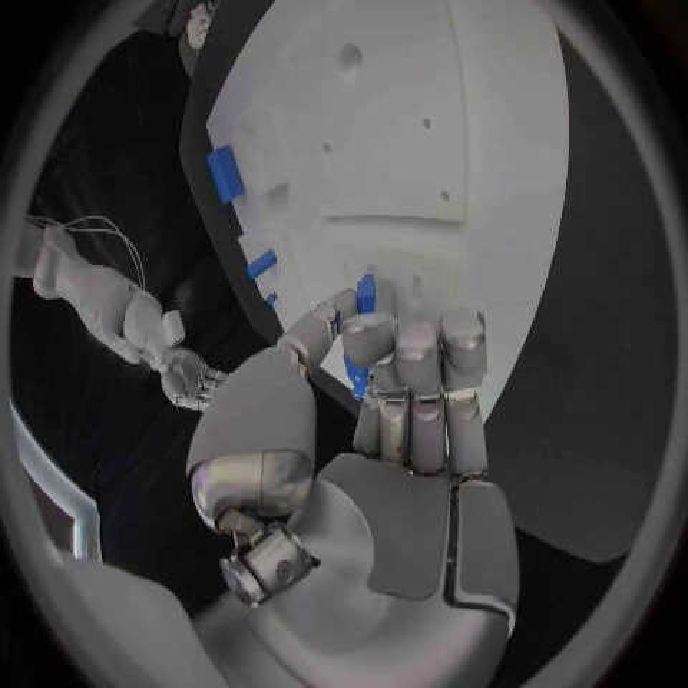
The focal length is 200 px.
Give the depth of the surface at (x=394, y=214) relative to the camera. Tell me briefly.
Roughly 107 mm.

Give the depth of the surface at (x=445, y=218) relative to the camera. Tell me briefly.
Roughly 89 mm.

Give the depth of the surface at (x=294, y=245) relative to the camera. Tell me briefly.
Roughly 202 mm.

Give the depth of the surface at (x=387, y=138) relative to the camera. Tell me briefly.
Roughly 83 mm.

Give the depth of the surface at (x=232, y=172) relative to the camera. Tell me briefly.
Roughly 183 mm.

